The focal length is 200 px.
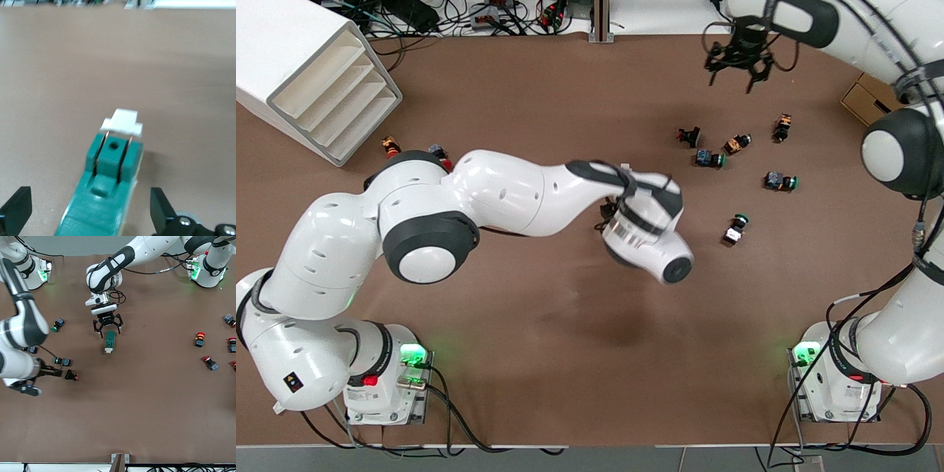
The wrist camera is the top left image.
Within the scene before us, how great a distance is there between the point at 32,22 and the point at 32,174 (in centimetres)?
48.9

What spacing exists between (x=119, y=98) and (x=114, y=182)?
0.160 meters

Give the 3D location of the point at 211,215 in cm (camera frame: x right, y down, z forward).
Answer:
(8.3, 8.7, 18.4)

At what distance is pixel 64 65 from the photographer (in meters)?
0.375

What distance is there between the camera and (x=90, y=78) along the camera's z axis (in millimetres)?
344

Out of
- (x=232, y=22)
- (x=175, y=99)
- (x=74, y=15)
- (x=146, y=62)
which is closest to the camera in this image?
(x=175, y=99)

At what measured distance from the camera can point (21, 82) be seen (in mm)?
341

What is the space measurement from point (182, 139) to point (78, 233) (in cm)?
15.9

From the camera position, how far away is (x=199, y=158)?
22.7 cm

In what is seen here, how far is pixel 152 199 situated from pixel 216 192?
0.092m

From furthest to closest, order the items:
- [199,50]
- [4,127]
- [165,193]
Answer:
[199,50]
[4,127]
[165,193]

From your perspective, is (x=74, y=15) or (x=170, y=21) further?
(x=74, y=15)

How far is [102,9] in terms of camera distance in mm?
602

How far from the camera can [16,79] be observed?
0.347 meters

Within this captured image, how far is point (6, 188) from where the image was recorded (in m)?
0.202

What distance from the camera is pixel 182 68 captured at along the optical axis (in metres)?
0.358

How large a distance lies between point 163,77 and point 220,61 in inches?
4.52

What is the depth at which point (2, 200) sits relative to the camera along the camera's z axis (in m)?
0.193

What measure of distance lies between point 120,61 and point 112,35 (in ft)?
0.396

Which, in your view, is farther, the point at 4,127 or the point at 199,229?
the point at 4,127

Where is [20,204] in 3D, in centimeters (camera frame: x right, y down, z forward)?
(-6.4, 5.7, 12.7)

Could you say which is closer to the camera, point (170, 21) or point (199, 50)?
point (199, 50)

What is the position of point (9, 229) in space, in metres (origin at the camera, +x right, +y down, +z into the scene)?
(-0.064, 0.066, 0.112)
